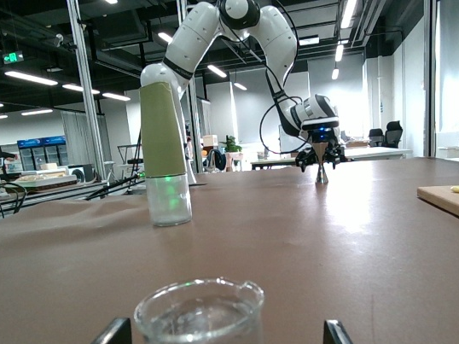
To be level with the cup at (200, 324), the gripper must still advance 0.019 m.
To bring the tool in line with the cup at (200, 324), nudge it left.
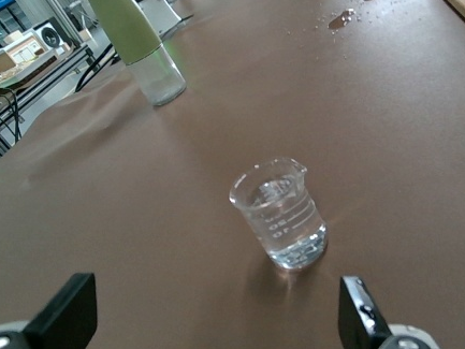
To be level with the cup at (280, 235), the gripper must still advance 0.105 m.
To bring the tool in line with the cup at (280, 235), nudge it right.
